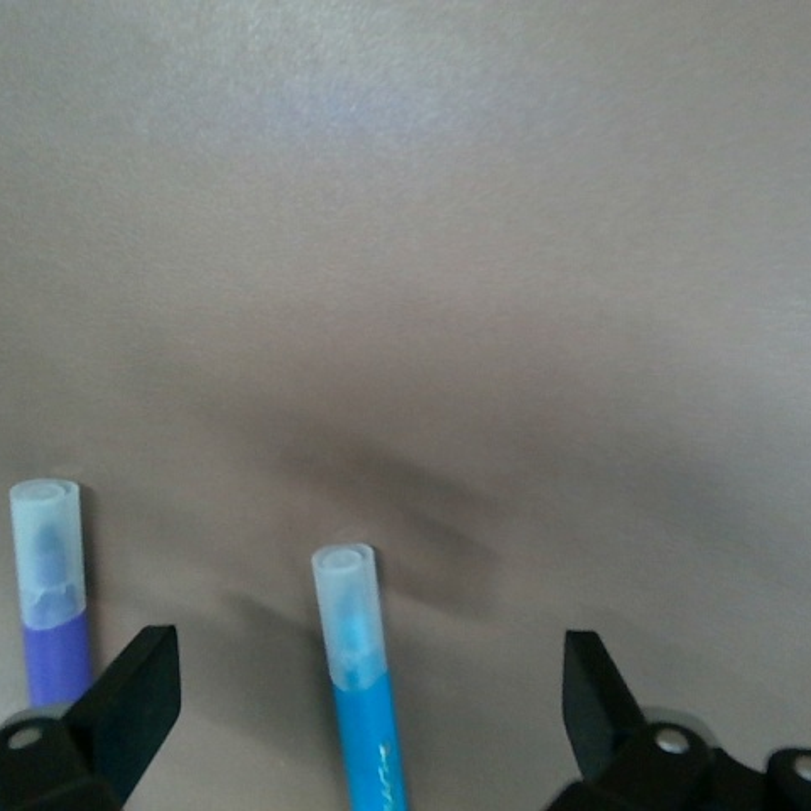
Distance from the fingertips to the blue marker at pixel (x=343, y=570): 0.8 inches.
